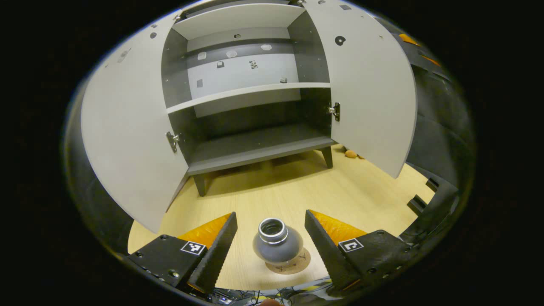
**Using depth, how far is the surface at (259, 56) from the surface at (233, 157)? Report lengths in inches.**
Approx. 19.9 in

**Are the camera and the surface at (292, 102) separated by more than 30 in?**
No

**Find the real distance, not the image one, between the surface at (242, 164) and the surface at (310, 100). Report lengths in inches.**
Approx. 14.0 in

